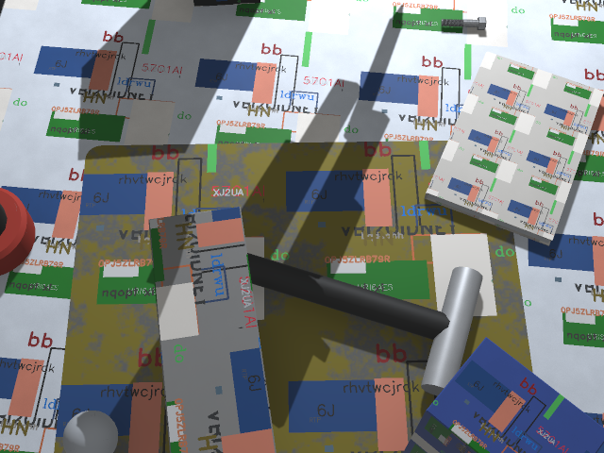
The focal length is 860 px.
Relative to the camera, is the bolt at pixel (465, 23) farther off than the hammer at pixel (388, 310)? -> Yes
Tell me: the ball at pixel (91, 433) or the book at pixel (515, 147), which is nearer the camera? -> The ball
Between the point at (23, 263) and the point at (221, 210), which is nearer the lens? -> The point at (221, 210)
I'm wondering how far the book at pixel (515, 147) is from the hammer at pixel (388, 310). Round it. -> 0.21 m
